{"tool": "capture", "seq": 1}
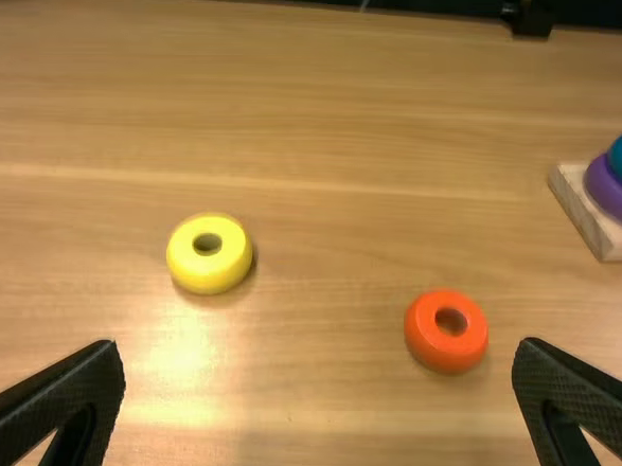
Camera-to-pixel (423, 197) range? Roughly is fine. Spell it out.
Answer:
Thirty centimetres
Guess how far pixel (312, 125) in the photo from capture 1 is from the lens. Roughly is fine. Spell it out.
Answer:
Thirty-six centimetres
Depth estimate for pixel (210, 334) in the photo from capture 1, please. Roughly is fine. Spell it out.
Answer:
Twenty-two centimetres
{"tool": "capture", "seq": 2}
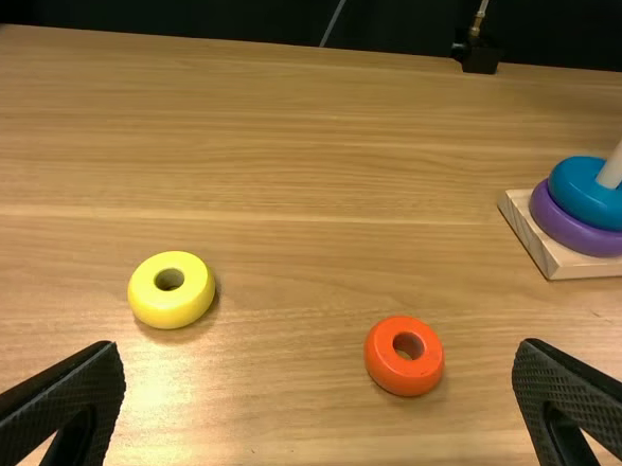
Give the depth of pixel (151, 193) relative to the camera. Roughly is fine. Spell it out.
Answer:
Thirty-two centimetres
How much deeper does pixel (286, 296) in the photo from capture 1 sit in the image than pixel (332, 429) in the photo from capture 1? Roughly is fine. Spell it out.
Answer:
Five centimetres
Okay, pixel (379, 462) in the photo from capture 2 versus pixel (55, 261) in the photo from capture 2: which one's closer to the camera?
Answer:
Pixel (379, 462) in the photo from capture 2
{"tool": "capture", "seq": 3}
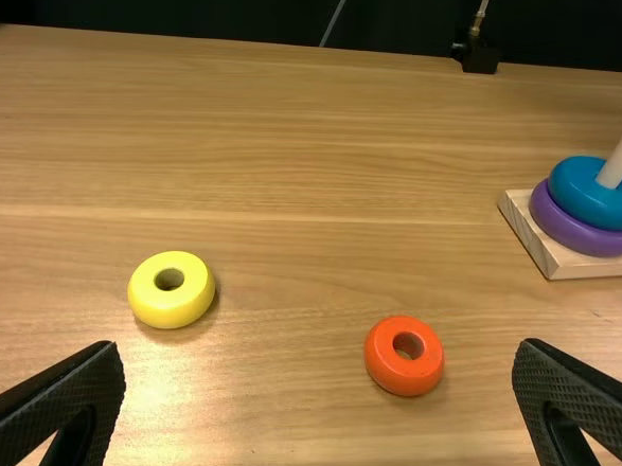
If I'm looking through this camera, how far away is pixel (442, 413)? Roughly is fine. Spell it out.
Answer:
Twenty-two centimetres
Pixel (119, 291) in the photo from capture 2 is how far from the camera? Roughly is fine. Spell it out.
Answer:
Twenty-five centimetres
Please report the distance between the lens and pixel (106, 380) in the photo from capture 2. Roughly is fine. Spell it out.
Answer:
Eight centimetres
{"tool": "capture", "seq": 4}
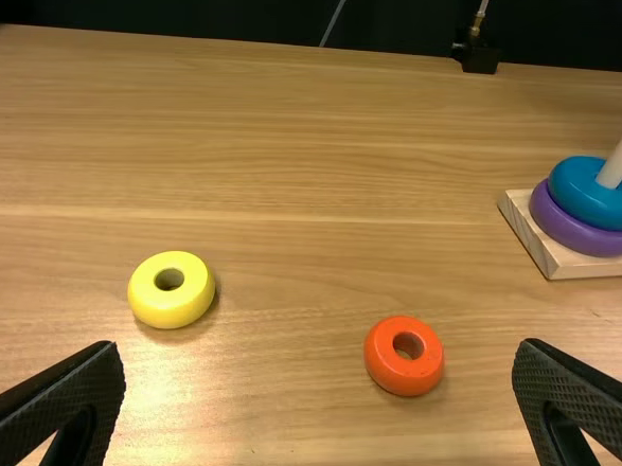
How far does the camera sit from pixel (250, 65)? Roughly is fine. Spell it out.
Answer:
Fifty centimetres
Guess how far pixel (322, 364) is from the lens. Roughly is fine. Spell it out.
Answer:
Twenty-three centimetres
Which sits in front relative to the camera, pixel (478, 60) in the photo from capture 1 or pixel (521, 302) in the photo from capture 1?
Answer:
Pixel (521, 302) in the photo from capture 1
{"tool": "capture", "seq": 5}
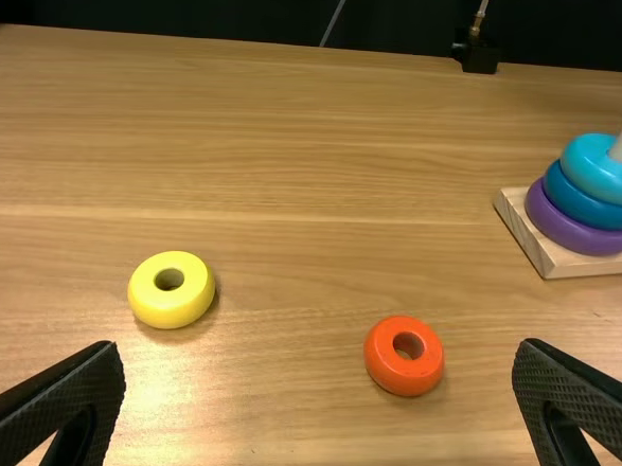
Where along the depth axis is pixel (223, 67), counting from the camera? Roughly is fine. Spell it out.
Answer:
Forty-nine centimetres
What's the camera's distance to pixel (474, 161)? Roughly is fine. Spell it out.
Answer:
Thirty-nine centimetres
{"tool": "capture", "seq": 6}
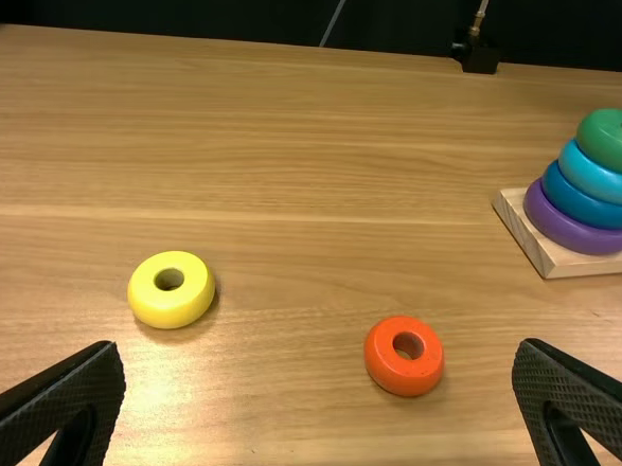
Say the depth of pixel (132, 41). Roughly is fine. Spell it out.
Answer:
Fifty-two centimetres
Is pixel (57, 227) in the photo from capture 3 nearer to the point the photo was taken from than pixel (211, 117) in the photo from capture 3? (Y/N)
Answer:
Y
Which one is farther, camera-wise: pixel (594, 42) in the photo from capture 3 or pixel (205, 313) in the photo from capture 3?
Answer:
Pixel (594, 42) in the photo from capture 3
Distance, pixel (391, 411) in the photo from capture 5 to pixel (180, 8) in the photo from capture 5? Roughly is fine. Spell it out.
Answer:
Fifty-five centimetres
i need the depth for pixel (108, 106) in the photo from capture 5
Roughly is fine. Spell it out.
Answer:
Forty centimetres
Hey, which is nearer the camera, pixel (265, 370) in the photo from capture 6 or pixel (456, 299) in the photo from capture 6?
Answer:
Pixel (265, 370) in the photo from capture 6
